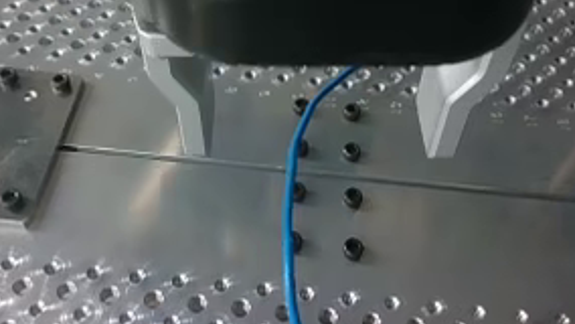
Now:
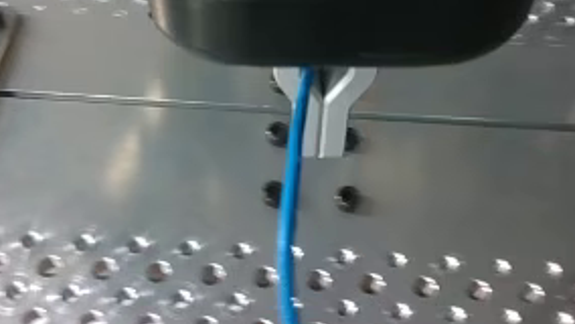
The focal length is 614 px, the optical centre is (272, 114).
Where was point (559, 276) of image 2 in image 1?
[527, 323]
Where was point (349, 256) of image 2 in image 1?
[353, 297]
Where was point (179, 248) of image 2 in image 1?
[214, 284]
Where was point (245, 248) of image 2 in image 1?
[268, 286]
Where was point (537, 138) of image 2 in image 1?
[513, 204]
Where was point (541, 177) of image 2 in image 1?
[515, 237]
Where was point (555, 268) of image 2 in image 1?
[525, 315]
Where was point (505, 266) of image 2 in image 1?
[481, 311]
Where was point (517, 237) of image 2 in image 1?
[499, 286]
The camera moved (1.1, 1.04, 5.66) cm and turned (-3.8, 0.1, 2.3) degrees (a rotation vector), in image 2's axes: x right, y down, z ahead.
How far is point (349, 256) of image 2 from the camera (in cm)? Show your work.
In image 1: (353, 297)
Lens distortion: small
With the camera's turn undone = (353, 297) rotated by (3.8, -0.1, -2.3) degrees = (357, 250)
Parallax in x = 357 - 349 = 8 px, too small to triangulate
Estimated depth ≈ 23.9 cm
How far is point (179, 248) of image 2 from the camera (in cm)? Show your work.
In image 1: (214, 284)
Lens distortion: small
With the camera's turn undone = (214, 284) rotated by (3.8, -0.1, -2.3) degrees = (220, 243)
Parallax in x = 220 - 179 = 41 px
Pixels from centre = 220 - 272 = -52 px
Depth = (focal length · move right - pixels from centre · move ahead) / parallax = (614 · 1.1 - (-52) · 5.66) / 41 = (675.4 - (-294.32)) / 41 = 969.72 / 41 = 23.7 cm
